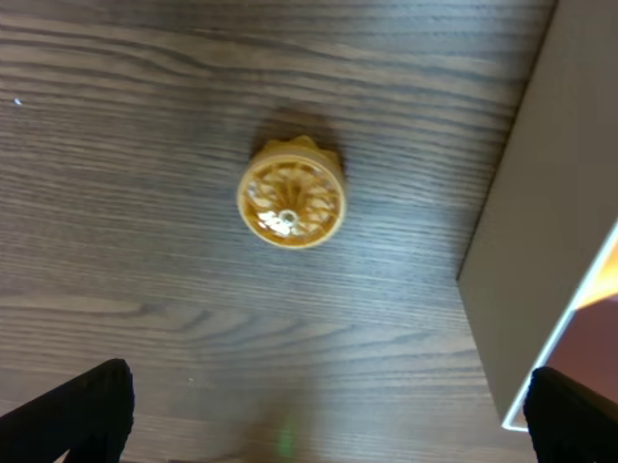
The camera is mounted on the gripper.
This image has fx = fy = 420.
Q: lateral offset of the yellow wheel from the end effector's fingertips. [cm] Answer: 1.7 to the left
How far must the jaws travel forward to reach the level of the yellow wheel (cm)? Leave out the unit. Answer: 10.9
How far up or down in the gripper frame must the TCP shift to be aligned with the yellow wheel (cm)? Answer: 0.8 up
